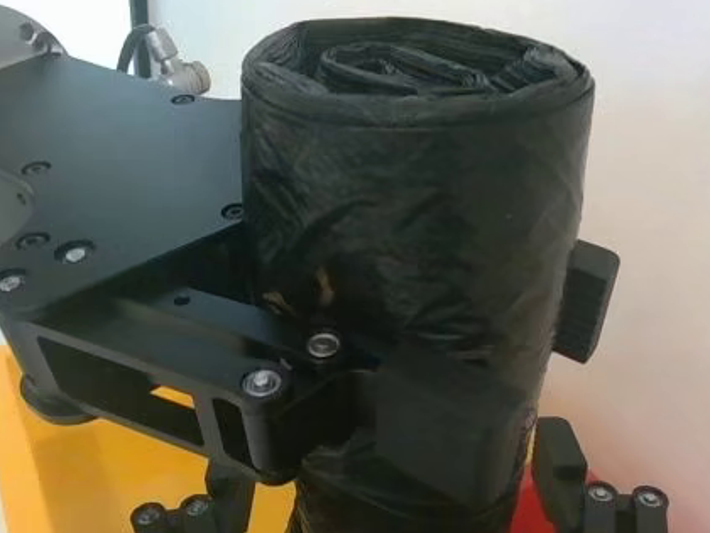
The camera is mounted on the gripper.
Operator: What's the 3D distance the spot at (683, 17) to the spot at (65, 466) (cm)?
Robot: 37.1 cm
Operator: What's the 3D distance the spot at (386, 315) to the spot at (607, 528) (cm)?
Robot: 6.6 cm
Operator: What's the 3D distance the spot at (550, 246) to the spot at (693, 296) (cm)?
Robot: 23.1 cm
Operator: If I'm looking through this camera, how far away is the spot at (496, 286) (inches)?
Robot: 3.5 in
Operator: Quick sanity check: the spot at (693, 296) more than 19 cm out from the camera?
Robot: yes
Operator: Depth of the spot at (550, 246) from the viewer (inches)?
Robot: 3.6 in
